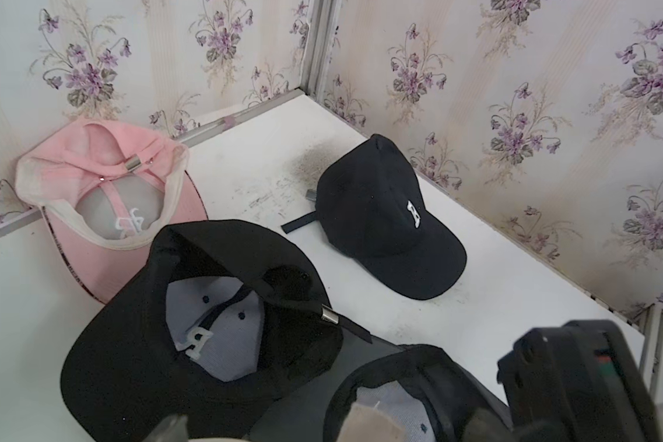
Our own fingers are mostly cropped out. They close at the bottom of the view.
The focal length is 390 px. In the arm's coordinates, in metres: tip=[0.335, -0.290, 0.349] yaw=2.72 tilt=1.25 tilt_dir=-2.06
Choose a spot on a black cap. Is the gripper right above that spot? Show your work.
Black cap: pixel (381, 228)
Spot straight below the gripper: below the image
Gap right in the image ≈ 0.126 m
Gap up in the image ≈ 0.327 m
Image right, in the arm's axes = (cos(yaw), sin(yaw)) = (cos(2.72), sin(2.72)) = (-0.912, 0.409)
Image up, in the arm's axes = (-sin(yaw), cos(yaw)) = (-0.409, -0.912)
Move = gap right · image right + gap up · image up = 0.126 · (-0.912, 0.409) + 0.327 · (-0.409, -0.912) = (-0.249, -0.247) m
Goal = tip + move = (0.335, -0.290) + (-0.249, -0.247) = (0.086, -0.537) m
Length of the move = √((-0.249)² + (-0.247)²) = 0.351 m
Lined up (within 0.02 m)? 0.351 ≥ 0.02, so no
